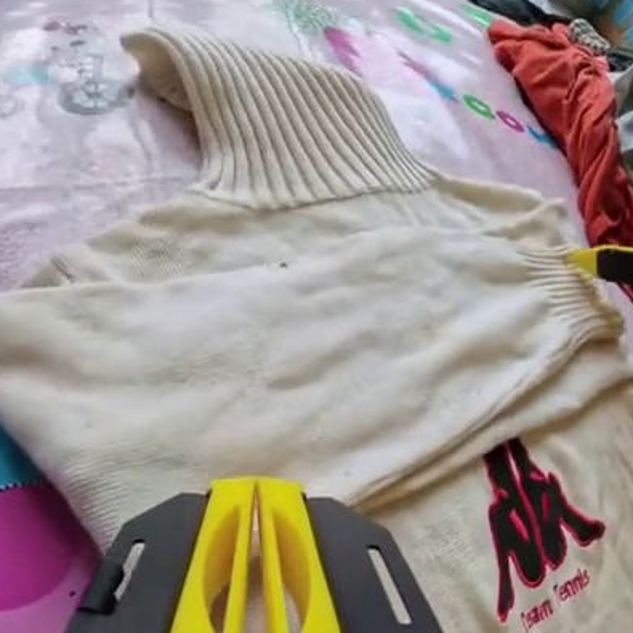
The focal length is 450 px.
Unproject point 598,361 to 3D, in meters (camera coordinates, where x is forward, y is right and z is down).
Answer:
(0.337, 0.227, 0.018)

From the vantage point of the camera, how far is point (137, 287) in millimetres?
224

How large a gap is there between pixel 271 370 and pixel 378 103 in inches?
10.40

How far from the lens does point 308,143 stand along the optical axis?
12.68 inches

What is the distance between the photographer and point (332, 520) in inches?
3.92

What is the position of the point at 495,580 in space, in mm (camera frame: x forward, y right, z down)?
(212, 107, 136)

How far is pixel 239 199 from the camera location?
0.287 meters

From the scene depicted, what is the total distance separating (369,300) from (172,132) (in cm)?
18.8

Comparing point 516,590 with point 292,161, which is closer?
point 516,590

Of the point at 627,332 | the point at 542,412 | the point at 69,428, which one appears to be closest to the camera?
the point at 69,428

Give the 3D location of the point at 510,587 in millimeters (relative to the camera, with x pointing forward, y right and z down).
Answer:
(216, 119, 142)

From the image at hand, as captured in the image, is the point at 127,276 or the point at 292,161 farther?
the point at 292,161

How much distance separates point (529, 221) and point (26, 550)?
430 millimetres

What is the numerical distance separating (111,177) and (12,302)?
0.129m

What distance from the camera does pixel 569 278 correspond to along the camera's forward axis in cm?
36.4

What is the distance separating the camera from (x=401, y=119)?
1.408 feet

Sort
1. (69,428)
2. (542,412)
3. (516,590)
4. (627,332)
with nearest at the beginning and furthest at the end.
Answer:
(69,428)
(516,590)
(542,412)
(627,332)

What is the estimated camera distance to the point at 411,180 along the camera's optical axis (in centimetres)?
35.7

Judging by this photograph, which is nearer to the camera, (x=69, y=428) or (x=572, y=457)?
(x=69, y=428)

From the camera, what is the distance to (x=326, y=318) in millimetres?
251

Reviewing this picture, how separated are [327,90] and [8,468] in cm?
33.1

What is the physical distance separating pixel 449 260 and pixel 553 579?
0.714 ft

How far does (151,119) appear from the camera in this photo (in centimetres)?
32.0
